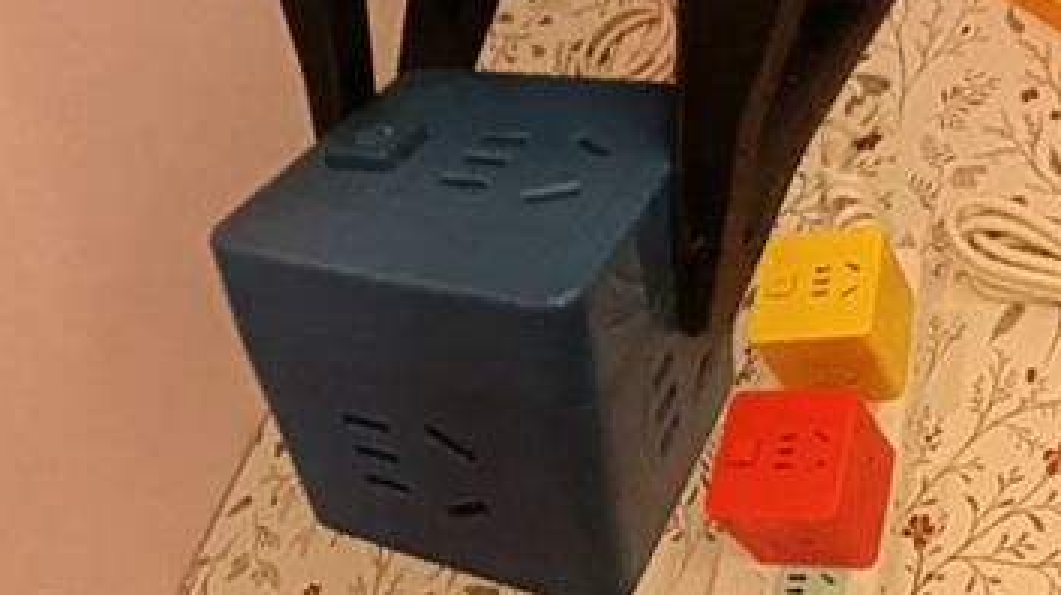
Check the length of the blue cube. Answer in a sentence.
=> The length of the blue cube is about 8.8 cm.
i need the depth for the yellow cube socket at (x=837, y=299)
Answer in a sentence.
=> The estimated depth of the yellow cube socket at (x=837, y=299) from the camera is 43.3 cm.
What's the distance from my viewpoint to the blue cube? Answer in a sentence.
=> The camera is separated from the blue cube by 12.4 cm.
